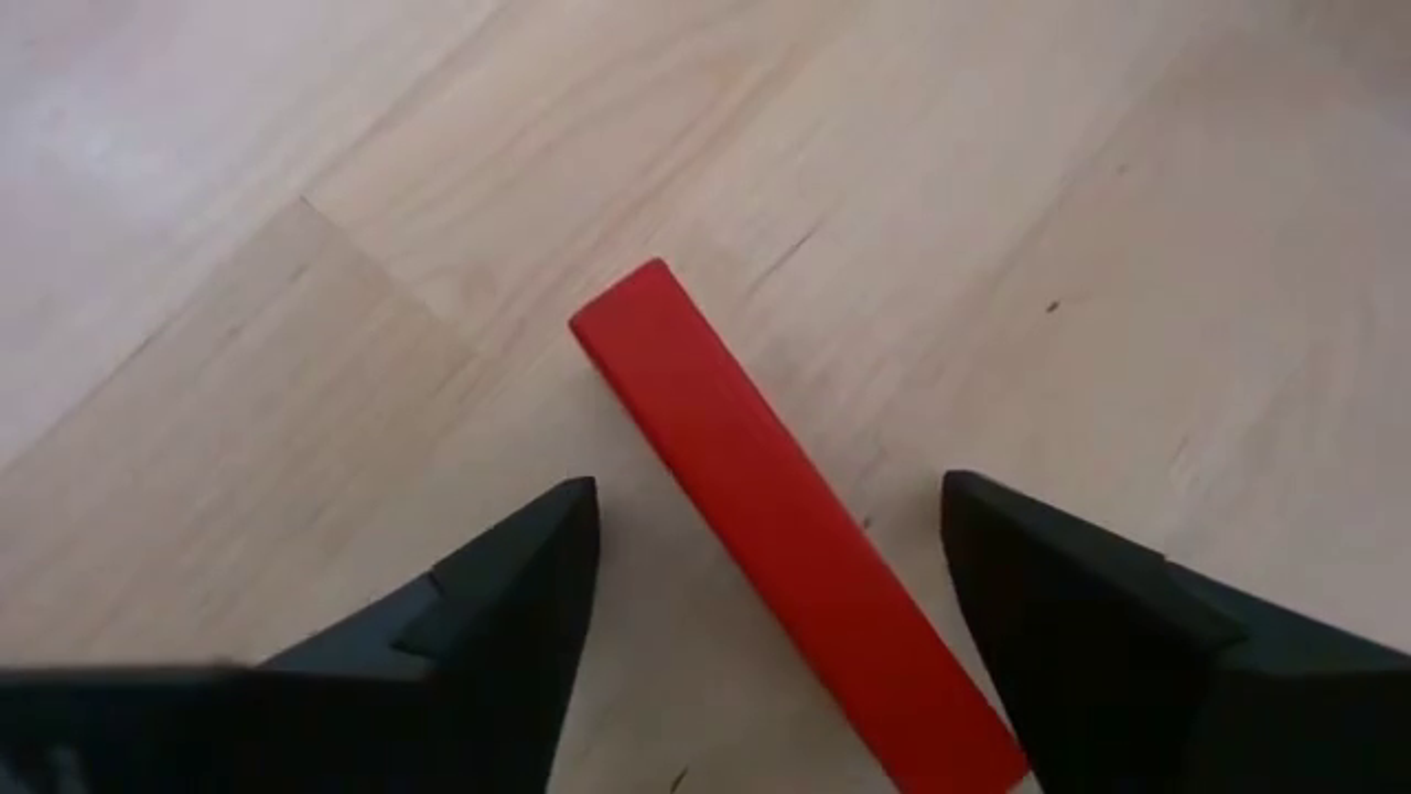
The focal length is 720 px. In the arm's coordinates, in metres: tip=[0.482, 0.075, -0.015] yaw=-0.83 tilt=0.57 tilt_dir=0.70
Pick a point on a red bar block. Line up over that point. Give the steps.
Red bar block: at (894, 676)
Where the gripper would land: (771, 512)
Error right in the image ≈ 0.012 m
Error up in the image ≈ -0.020 m
Image right, in the arm's axes = (cos(yaw), sin(yaw)) = (cos(-0.83), sin(-0.83)) = (0.675, -0.738)
Image up, in the arm's axes = (-sin(yaw), cos(yaw)) = (0.738, 0.675)
Move = error right × image right + error up × image up = 0.012 × (0.675, -0.738) + (-0.020) × (0.738, 0.675) = (-0.007, -0.022) m
Target = tip + move = (0.482, 0.075) + (-0.007, -0.022) = (0.475, 0.053) m
Distance to move = √((-0.007)² + (-0.022)²) = 0.023 m
Lined up before the move (within 0.02 m)? 0.023 ≥ 0.02, so no
